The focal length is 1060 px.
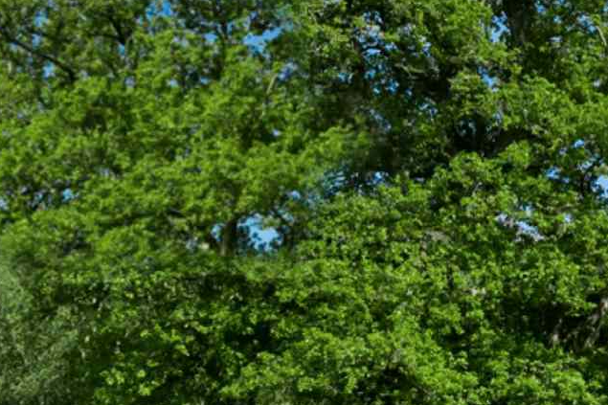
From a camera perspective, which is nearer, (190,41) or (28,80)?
(190,41)

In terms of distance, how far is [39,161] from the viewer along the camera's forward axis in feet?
80.4

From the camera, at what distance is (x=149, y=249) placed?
21734mm

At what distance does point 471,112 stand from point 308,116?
144 inches

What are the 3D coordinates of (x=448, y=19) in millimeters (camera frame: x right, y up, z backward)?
(3074, 3912, -22399)

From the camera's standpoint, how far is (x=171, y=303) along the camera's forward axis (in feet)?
73.9

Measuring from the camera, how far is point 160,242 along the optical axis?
21.9 metres

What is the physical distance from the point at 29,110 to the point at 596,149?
763 inches

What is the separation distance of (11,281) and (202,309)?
15369 millimetres

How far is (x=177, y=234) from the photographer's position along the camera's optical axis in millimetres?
22059

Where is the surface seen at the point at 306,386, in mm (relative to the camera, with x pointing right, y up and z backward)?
(80, -3282, -19385)

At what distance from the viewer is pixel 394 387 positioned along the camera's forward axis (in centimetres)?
2082

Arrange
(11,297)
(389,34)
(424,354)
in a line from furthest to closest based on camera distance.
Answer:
(11,297)
(389,34)
(424,354)

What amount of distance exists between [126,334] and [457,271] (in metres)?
7.50

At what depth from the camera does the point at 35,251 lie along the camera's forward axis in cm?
2264

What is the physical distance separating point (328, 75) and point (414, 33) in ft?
7.24

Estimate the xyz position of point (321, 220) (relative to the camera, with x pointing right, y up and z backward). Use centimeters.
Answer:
(37, -37, -2200)

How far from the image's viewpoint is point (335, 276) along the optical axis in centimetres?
2048

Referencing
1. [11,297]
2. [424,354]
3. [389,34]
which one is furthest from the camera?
[11,297]

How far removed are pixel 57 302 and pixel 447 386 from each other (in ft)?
32.7

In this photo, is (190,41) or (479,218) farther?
(190,41)

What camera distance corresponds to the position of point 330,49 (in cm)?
2292
